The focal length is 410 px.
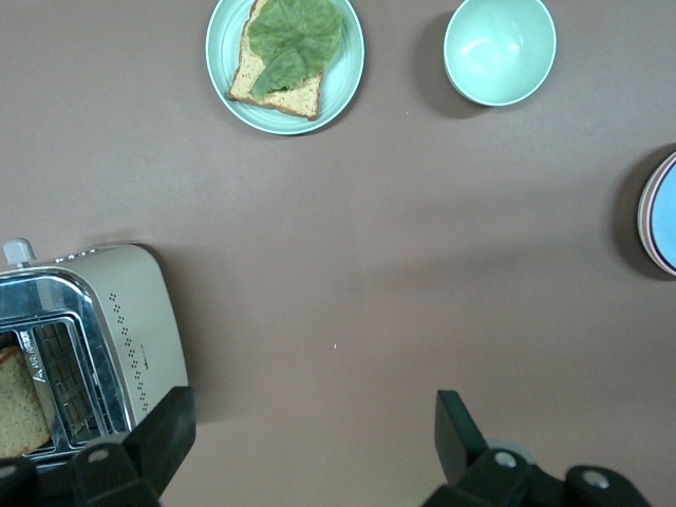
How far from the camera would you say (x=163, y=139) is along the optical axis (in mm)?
550

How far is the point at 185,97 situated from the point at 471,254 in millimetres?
446

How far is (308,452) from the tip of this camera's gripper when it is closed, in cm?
53.2

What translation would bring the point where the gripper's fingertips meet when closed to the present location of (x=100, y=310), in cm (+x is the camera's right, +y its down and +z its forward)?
(-23.6, -0.9, 25.3)

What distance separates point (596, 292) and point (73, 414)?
0.697 m

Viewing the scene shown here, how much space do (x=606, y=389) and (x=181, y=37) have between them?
79.1 centimetres

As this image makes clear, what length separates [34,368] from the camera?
1.392 ft

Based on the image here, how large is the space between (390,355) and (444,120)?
341 mm

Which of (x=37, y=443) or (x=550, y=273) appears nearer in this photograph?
(x=37, y=443)

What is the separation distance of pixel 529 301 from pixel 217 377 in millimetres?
477

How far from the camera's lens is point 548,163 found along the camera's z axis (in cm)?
56.2

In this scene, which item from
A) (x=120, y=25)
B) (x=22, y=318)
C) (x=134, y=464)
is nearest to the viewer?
(x=134, y=464)

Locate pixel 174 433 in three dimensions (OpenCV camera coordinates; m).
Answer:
(-0.055, 0.058, 0.135)

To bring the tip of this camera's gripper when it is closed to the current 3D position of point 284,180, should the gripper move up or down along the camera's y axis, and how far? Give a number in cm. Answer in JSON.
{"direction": "up", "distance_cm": 16.9}

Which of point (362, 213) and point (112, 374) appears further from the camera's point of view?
point (362, 213)

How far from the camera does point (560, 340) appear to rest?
0.608 m

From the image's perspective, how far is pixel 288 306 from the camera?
594 mm

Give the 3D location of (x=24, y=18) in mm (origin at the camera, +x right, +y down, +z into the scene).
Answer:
(-404, -306, 522)

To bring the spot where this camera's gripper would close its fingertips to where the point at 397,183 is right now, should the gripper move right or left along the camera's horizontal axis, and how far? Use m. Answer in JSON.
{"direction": "right", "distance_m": 0.088}

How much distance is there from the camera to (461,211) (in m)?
0.572

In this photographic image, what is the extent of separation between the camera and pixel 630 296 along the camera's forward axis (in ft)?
1.959

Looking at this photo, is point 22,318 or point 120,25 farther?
point 120,25

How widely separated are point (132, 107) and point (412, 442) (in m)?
0.631

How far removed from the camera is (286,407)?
622 mm

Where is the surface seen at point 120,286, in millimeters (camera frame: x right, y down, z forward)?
(-250, 33, 462)

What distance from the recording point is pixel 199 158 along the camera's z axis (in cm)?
55.5

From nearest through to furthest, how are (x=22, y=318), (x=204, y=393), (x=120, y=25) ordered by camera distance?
(x=22, y=318) < (x=120, y=25) < (x=204, y=393)
